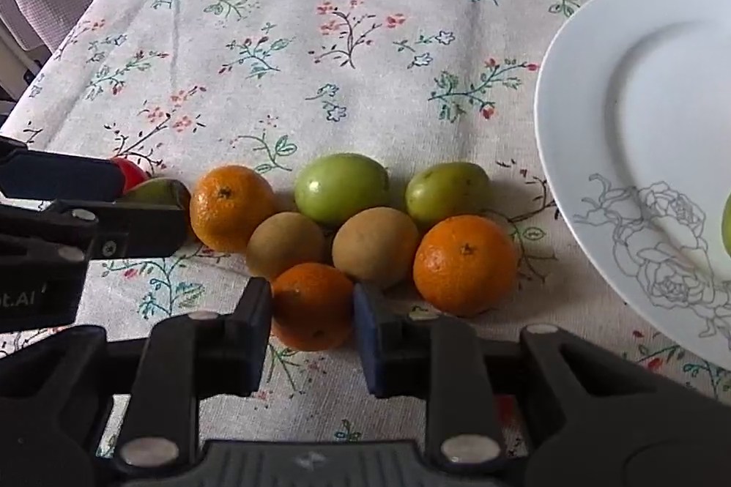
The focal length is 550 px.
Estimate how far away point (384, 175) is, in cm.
19.9
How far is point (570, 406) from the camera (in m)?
0.062
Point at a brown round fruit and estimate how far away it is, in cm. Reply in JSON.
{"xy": [375, 244], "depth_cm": 17.8}
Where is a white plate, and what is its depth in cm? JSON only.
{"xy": [655, 86], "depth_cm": 20.0}
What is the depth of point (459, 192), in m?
0.183
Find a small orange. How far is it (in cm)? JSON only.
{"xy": [233, 198], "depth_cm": 20.0}
